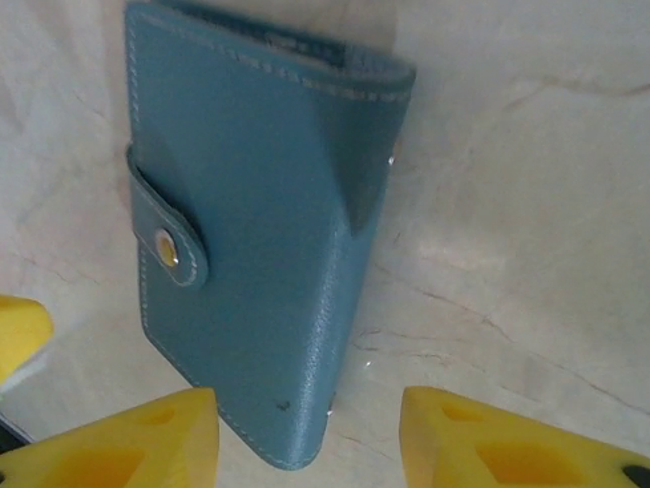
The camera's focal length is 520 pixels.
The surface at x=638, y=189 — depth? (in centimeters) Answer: around 8.8 centimeters
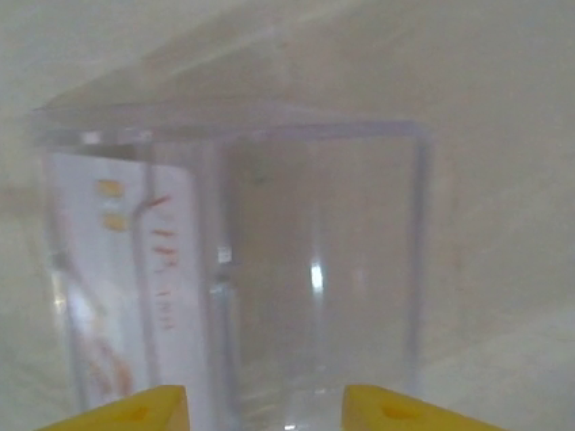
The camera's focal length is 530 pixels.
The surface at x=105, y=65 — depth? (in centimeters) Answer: around 13.3 centimeters
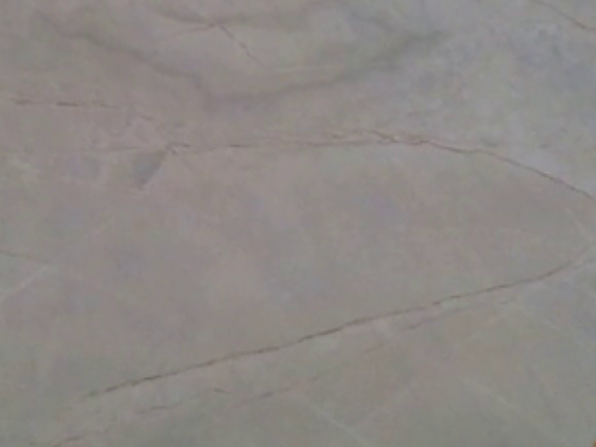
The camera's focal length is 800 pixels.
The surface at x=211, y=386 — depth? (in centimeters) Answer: around 14.8 centimeters
